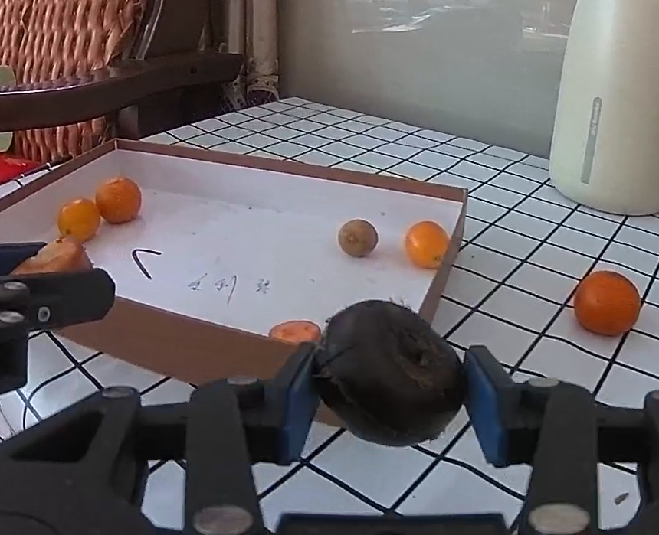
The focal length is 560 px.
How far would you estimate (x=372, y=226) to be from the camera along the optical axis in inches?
15.91

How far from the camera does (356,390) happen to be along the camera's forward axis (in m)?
0.127

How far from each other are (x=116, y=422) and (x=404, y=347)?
2.87 inches

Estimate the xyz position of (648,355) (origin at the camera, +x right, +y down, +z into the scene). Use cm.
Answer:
(19.1, 5.7, 30.6)

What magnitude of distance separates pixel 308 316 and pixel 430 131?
41.2cm

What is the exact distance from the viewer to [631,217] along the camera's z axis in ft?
1.542

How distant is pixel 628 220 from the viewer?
0.466m

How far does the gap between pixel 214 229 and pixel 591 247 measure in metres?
0.301

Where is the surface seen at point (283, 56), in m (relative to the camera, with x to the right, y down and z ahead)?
(-0.078, -0.333, 0.866)

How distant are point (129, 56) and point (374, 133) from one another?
39.2 cm

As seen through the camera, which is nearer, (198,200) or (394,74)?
(198,200)

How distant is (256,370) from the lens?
0.270m

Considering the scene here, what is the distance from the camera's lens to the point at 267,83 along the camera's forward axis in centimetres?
86.0

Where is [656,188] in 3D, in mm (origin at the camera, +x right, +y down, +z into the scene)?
(296, -69, 457)

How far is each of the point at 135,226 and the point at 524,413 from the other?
15.99 inches

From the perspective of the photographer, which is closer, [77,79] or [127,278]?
[127,278]

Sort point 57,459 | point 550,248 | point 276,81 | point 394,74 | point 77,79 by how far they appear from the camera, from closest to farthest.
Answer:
point 57,459 → point 550,248 → point 77,79 → point 394,74 → point 276,81

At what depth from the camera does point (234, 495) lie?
0.217 ft

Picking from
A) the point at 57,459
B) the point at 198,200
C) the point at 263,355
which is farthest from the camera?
the point at 198,200

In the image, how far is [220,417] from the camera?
8.8cm

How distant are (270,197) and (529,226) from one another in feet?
0.713

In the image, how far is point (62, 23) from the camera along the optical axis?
2.864ft
